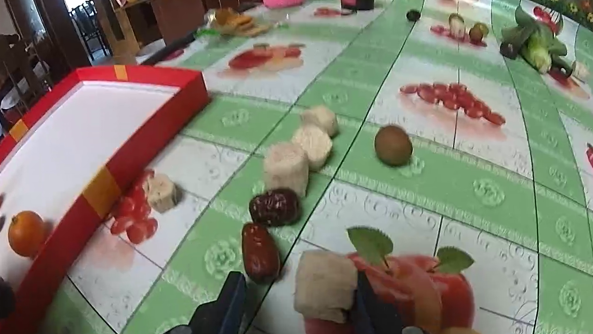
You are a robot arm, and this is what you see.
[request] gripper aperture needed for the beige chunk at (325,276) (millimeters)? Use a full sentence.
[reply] The breadth of the beige chunk at (325,276) is about 23 mm.
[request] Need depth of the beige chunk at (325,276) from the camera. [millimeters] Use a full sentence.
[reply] The beige chunk at (325,276) sits 107 mm from the camera.
